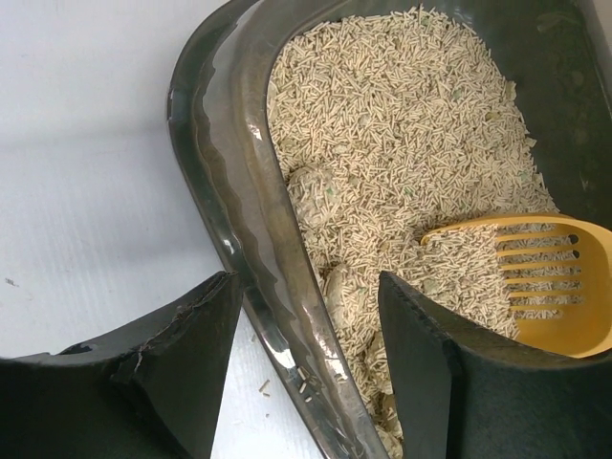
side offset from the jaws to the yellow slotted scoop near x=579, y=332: 185 mm right
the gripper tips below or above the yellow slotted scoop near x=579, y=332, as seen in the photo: above
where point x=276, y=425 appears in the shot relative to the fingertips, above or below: below
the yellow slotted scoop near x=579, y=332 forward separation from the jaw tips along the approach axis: 30 mm
